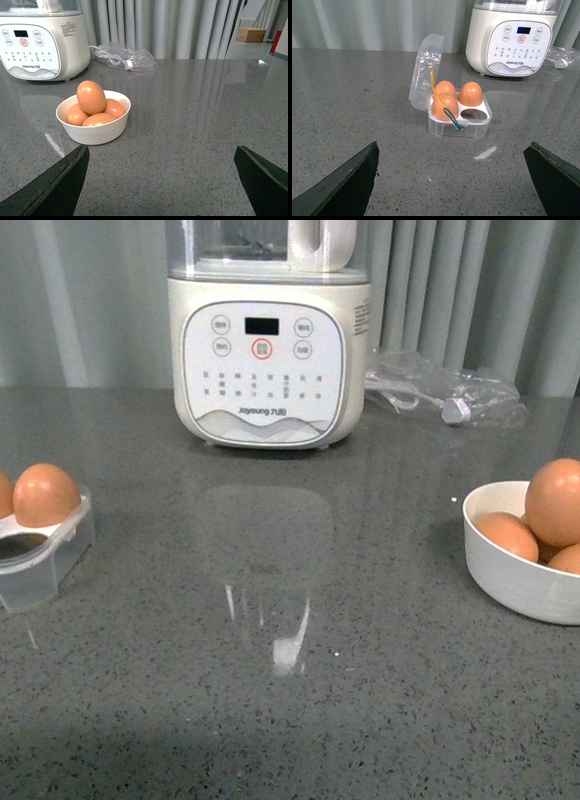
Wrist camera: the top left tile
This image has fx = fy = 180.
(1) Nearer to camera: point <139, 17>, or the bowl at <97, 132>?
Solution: the bowl at <97, 132>
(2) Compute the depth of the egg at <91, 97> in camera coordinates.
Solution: 26.8 centimeters
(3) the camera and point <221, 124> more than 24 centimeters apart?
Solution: yep
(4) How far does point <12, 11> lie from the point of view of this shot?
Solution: 43.3 centimeters
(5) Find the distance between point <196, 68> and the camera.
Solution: 62.7 centimeters
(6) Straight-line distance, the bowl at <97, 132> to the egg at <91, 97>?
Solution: 5.6 centimeters
